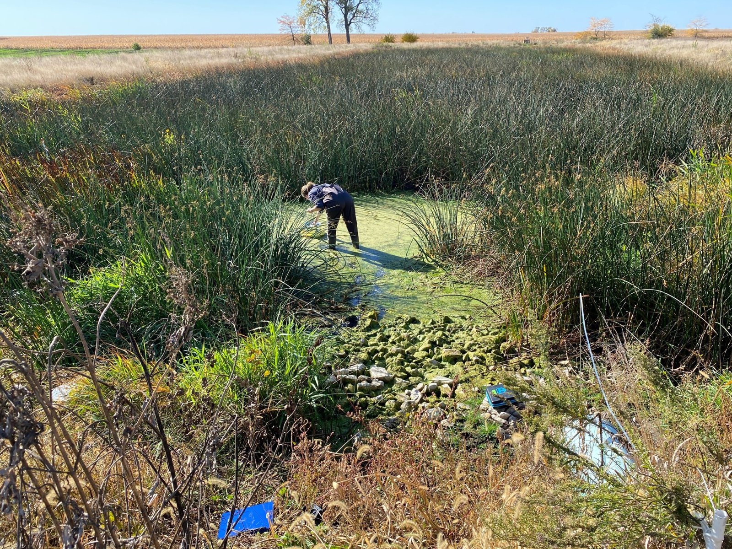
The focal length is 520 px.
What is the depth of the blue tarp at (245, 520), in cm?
203.9
